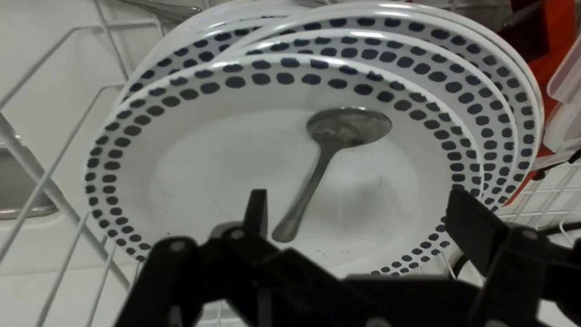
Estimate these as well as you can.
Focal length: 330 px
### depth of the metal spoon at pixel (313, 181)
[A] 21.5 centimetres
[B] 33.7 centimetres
[A] 21.5 centimetres

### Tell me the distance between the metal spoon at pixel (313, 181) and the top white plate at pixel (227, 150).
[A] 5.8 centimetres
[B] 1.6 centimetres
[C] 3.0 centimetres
[A] 5.8 centimetres

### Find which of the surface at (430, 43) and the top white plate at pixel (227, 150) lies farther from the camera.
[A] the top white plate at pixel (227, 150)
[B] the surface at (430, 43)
[A] the top white plate at pixel (227, 150)

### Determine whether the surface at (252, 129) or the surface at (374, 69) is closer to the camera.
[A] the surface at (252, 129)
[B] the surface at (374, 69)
[B] the surface at (374, 69)

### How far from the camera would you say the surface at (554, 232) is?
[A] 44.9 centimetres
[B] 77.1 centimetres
[A] 44.9 centimetres

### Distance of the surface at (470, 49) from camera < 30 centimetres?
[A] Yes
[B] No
[A] Yes

